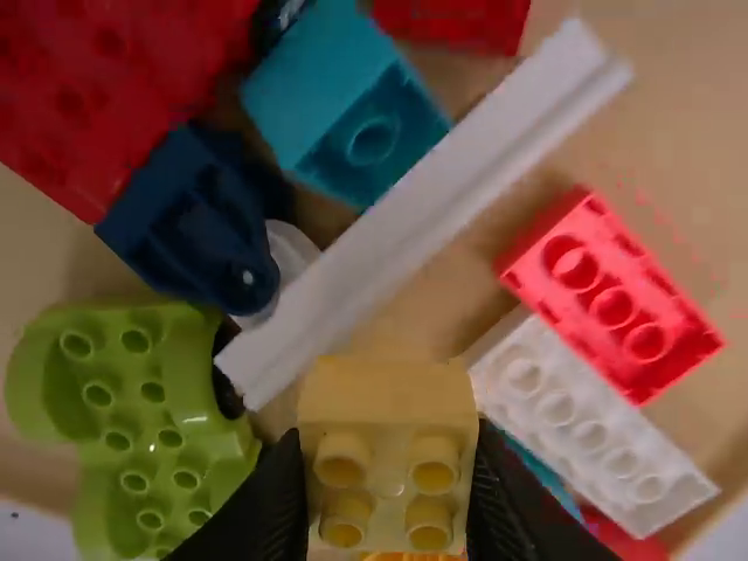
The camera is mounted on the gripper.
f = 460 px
(1) How broad is the red block seen at (608, 298)? No need to be exact. Reply in plain English.
Solution: For the red block seen at (608, 298), the width is 31 mm.
(2) Which of the red block seen at (608, 298) or the white bar is the shorter distance from the camera? Reply in plain English.
Solution: In this photo, of the red block seen at (608, 298) and the white bar, the one closer to the camera is the white bar.
(3) the white block seen at (584, 422) vs the teal block seen at (352, 117), which is further away
Reply in plain English.
Solution: For the white block seen at (584, 422) versus the teal block seen at (352, 117), the deeper object is the white block.
(4) Please compute the straight-line distance between the white bar seen at (433, 210) and the teal block seen at (352, 117). No need to be exact. Reply in plain English.
Solution: From the white bar to the teal block seen at (352, 117) it is 26 mm.
